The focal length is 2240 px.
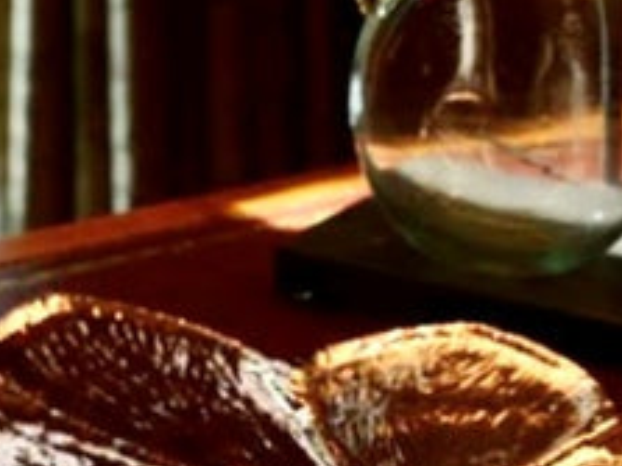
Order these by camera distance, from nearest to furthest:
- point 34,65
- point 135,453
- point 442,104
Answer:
point 135,453 < point 442,104 < point 34,65

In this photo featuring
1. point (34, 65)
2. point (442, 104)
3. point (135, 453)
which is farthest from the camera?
point (34, 65)

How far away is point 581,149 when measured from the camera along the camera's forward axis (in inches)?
40.8

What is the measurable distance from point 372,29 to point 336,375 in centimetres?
19

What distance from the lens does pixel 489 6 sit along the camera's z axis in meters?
1.02

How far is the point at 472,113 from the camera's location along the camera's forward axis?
103 centimetres

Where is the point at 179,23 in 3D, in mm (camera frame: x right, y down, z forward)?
(-148, -235, 2533)

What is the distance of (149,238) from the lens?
1216mm

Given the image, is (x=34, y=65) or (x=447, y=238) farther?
(x=34, y=65)

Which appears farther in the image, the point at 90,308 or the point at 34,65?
the point at 34,65

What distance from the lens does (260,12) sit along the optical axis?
258 centimetres

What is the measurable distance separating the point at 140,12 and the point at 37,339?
4.91ft

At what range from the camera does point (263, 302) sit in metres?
1.11

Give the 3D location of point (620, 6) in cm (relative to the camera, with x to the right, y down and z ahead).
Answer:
(14, -10, 103)

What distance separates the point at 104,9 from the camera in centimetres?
248

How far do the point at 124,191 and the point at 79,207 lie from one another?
3.5 inches

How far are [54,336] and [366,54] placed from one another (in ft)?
0.67

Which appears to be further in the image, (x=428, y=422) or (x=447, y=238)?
(x=447, y=238)

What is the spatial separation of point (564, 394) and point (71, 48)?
1623 mm

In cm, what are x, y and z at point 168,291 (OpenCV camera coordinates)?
(-7, 3, 113)

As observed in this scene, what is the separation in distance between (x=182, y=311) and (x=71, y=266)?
0.09 m

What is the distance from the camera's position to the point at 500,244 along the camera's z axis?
1070 millimetres

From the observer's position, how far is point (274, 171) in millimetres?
2626
